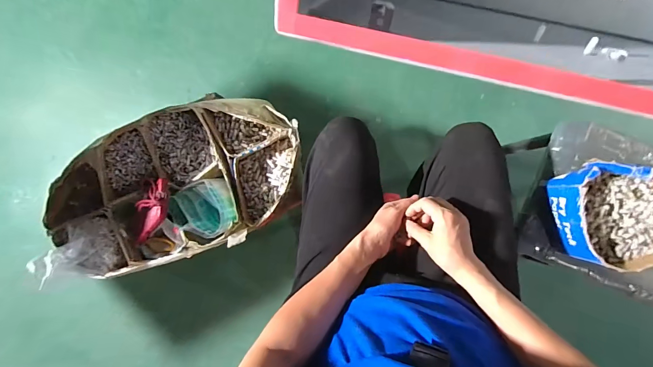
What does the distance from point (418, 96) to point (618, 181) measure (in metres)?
0.587

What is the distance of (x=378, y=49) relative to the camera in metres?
0.243

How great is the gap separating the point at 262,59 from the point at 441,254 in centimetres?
93.6

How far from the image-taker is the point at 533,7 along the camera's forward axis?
454mm

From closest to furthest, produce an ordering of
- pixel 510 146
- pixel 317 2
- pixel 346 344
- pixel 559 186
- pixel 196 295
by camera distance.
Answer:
1. pixel 317 2
2. pixel 346 344
3. pixel 559 186
4. pixel 510 146
5. pixel 196 295

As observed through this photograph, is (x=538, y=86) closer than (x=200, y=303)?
Yes

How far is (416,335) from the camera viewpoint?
1.195 feet

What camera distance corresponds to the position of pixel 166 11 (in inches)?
45.24

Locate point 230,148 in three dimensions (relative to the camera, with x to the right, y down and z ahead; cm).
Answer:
(-19.1, -6.9, 63.8)

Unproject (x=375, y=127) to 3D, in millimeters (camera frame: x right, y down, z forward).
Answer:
(159, -181, 1040)

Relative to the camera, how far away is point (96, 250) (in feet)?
2.022

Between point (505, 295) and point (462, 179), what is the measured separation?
7.31 inches

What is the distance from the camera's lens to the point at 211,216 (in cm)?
62.7

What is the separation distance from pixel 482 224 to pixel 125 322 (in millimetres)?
1473

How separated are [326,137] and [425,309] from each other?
12.12 inches

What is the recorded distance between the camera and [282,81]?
1122mm

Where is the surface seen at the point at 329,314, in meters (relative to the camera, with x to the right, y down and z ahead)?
(0.004, 0.169, 0.414)

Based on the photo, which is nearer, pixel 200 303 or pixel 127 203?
pixel 127 203

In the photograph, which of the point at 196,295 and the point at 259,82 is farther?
the point at 196,295

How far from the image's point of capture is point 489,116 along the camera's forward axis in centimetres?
97.8

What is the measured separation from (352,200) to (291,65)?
75.7 centimetres

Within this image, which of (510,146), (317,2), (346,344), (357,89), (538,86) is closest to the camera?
(538,86)

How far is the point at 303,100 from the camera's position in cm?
111.6
